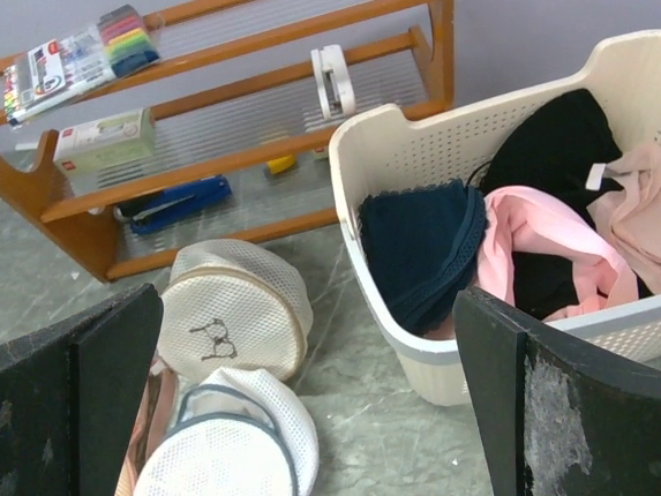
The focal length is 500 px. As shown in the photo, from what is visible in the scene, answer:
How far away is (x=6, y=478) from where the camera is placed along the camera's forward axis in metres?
0.079

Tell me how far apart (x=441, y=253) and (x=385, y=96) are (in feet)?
0.698

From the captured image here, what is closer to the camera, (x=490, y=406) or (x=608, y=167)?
(x=490, y=406)

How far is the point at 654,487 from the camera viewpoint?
0.204 ft

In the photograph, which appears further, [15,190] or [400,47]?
[400,47]

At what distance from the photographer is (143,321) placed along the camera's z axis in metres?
0.136

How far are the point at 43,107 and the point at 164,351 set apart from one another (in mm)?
264

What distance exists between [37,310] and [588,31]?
833 millimetres

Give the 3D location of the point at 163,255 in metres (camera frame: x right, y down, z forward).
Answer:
(-0.228, 0.010, 0.679)

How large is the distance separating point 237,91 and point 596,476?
0.611 m

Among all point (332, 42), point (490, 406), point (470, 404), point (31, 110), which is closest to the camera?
point (490, 406)

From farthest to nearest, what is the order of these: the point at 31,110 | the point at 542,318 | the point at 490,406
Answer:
the point at 542,318 → the point at 31,110 → the point at 490,406

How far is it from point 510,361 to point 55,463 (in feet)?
0.298

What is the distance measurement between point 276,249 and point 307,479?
29.7cm

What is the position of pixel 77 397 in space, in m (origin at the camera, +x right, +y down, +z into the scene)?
(-0.051, 0.030, 0.101)

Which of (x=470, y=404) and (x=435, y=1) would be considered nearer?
(x=435, y=1)

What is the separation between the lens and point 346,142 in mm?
491

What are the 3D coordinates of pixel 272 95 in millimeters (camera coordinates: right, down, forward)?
(-71, -189, 612)

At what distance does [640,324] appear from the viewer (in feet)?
1.182

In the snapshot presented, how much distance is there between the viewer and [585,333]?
0.354 meters

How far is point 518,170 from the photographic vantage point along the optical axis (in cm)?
55.6

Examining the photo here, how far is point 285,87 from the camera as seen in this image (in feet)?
2.015

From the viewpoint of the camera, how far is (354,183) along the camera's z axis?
0.513m
